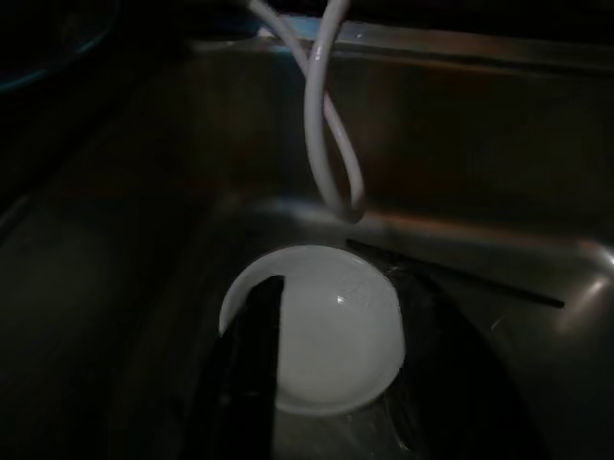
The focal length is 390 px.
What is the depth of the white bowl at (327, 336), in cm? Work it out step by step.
True span: about 15.1 cm
Endpoints: (266, 255), (374, 398)
Span in pixels = sqrt((374 - 266)^2 + (398 - 255)^2) = 179 px
Depth = focal length * true span / span in pixels = 390 * 15.1 / 179 = 32.9 cm
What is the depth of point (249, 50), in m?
0.308
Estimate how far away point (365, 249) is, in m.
0.399
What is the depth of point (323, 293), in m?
0.353
